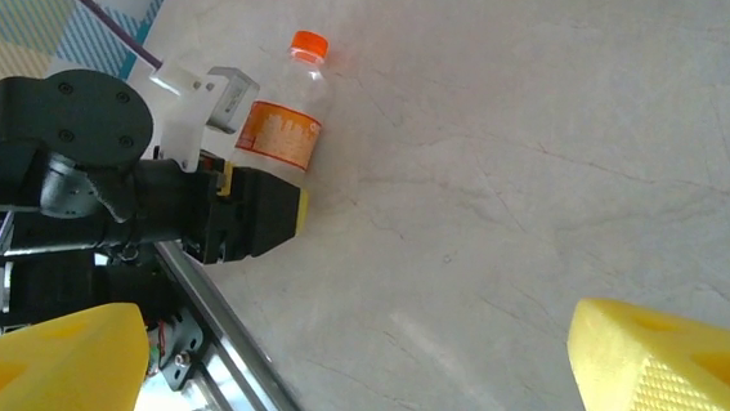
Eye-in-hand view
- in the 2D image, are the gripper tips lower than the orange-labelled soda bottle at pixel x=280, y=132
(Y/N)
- Y
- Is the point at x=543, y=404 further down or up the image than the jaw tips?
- down
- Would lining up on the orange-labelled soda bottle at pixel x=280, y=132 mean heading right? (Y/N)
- N
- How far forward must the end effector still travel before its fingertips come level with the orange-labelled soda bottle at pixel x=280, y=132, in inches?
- 11.3 in
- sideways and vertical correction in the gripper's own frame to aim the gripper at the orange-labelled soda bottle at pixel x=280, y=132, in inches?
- 2.2 in to the left, 3.8 in down
